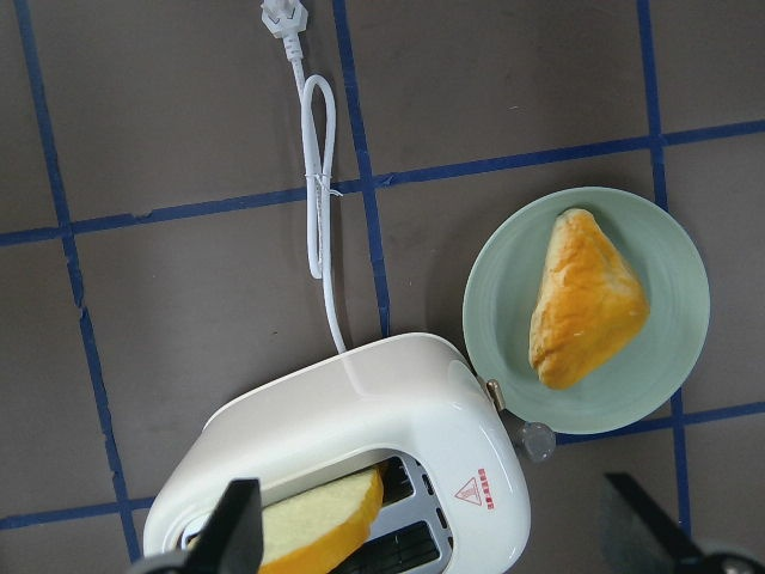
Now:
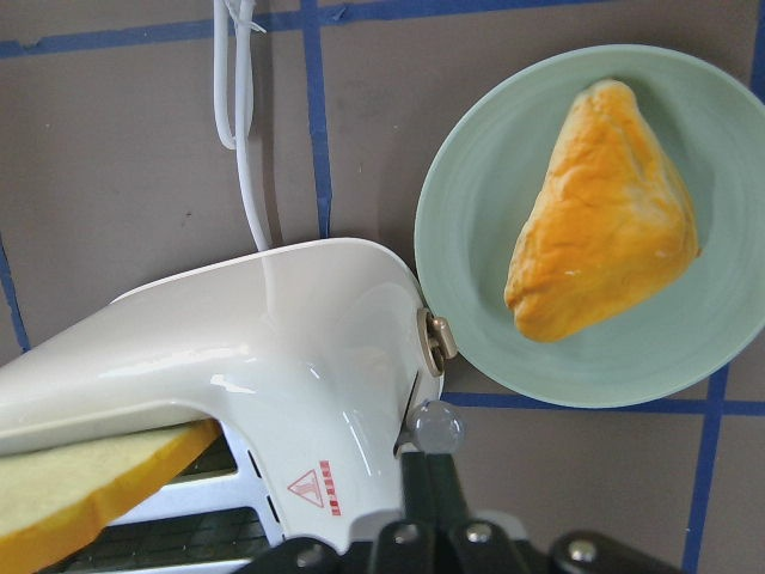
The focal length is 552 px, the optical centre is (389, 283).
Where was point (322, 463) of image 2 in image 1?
[479, 470]
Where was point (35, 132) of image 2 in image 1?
[141, 282]
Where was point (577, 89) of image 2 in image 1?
[554, 216]
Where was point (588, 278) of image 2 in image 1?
[588, 336]
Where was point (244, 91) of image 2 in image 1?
[327, 237]
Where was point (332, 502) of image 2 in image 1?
[488, 499]
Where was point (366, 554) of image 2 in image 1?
on the gripper
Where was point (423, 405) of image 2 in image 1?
[524, 427]
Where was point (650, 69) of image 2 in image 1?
[599, 200]
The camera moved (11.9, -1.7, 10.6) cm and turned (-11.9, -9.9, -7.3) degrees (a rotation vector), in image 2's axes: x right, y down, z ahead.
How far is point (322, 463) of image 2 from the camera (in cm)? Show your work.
Match in image 1: (479, 470)
Lens distortion: small
With the camera's turn undone = (479, 470) rotated by (11.9, 9.9, 7.3) degrees = (556, 370)
Parallax in x = 556 - 322 = 234 px
Pixels from centre = 556 - 389 = 167 px
Depth = (focal length * move right - pixels from centre * move ahead) / parallax = (552 * 11.9 - 167 * 10.6) / 234 = (6568.8 - 1770.2) / 234 = 4798.6 / 234 = 20.5 cm
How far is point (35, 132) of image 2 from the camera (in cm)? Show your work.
Match in image 1: (141, 282)
Lens distortion: small
With the camera's turn undone = (141, 282) rotated by (11.9, 9.9, 7.3) degrees = (253, 144)
Parallax in x = 253 - 35 = 218 px
Pixels from centre = 253 - 389 = -136 px
Depth = (focal length * move right - pixels from centre * move ahead) / parallax = (552 * 11.9 - (-136) * 10.6) / 218 = (6568.8 - (-1441.6)) / 218 = 8010.4 / 218 = 36.7 cm
